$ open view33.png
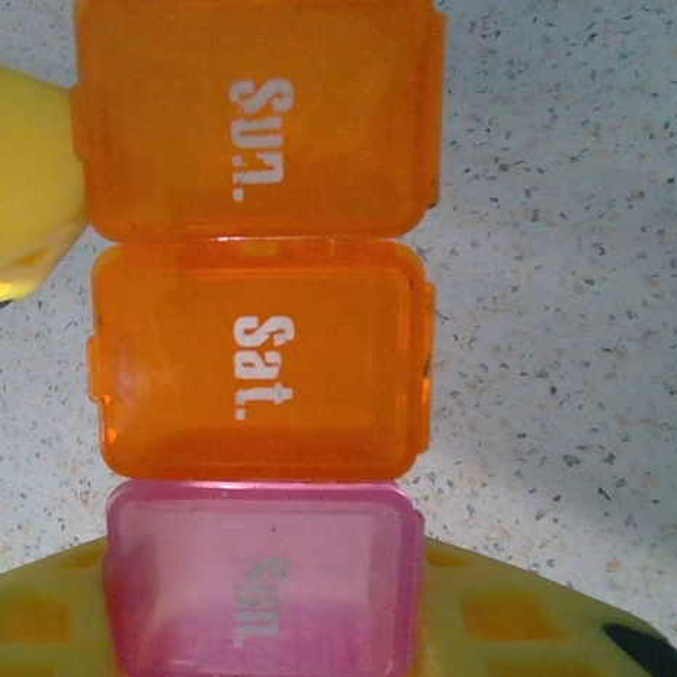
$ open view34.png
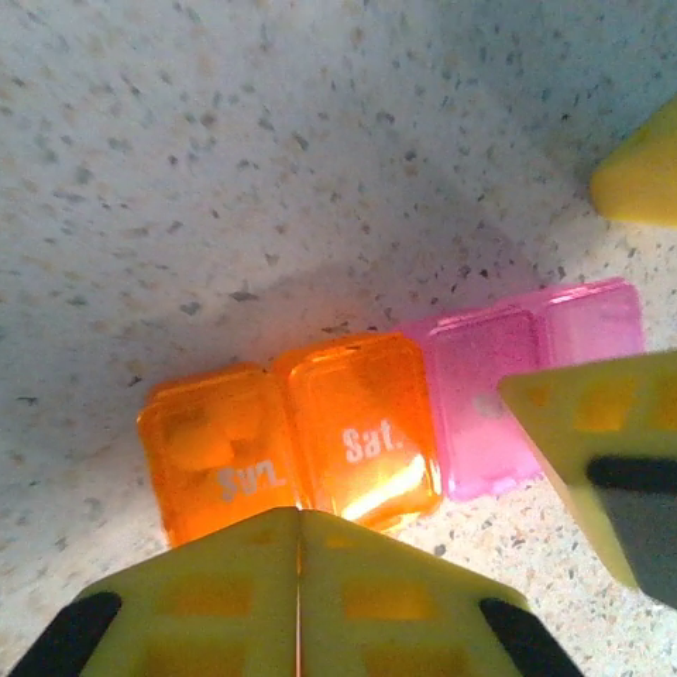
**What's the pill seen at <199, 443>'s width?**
0.011 meters

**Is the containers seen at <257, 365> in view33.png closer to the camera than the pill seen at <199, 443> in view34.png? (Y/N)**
Y

